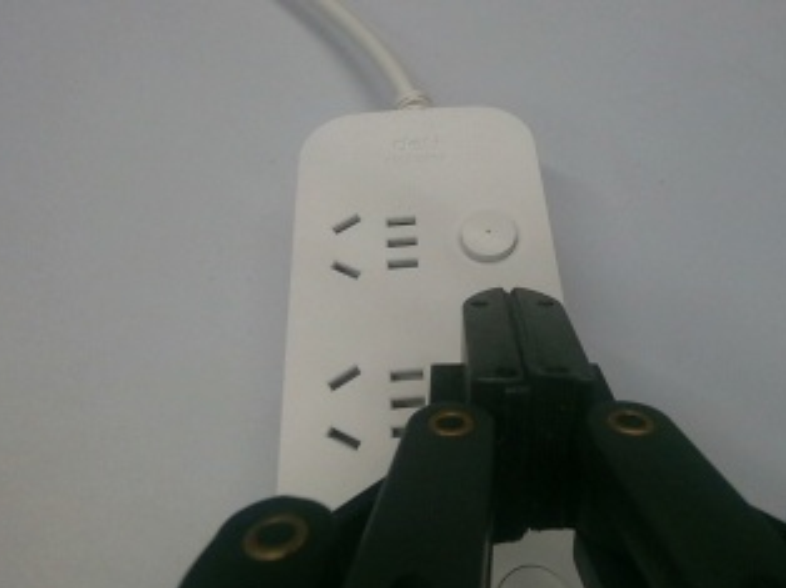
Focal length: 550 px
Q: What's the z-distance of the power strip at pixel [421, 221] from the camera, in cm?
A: 14.1
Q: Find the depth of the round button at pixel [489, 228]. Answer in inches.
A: 5.4
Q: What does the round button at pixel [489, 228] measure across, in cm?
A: 1.4
